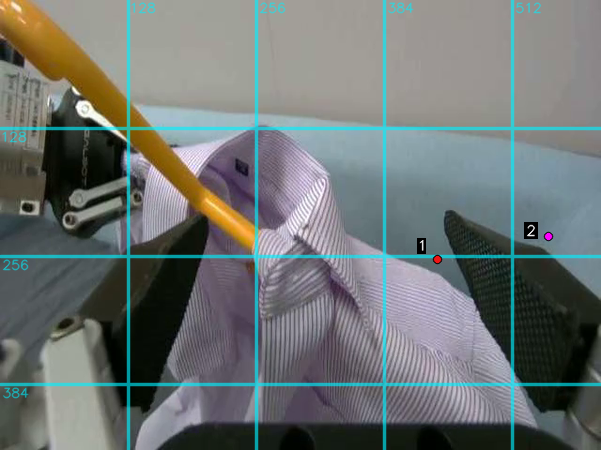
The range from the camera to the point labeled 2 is 495 mm.
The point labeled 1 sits 592 mm from the camera.
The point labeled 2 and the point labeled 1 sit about 174 mm from each other.
